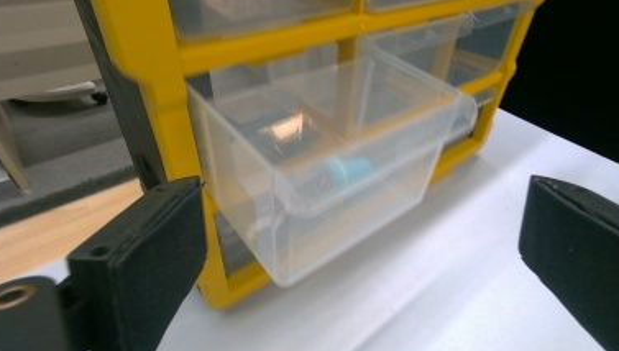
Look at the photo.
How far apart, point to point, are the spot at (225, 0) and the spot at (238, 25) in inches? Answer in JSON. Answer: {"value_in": 0.5}
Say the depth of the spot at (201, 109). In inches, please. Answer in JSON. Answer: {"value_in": 6.5}
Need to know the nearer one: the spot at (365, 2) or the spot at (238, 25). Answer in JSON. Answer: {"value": "spot at (238, 25)"}
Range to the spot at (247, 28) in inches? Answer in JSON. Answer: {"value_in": 7.1}
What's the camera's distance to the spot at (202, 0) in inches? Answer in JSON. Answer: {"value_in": 6.3}
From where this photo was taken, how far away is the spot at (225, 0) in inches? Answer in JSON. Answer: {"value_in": 6.6}
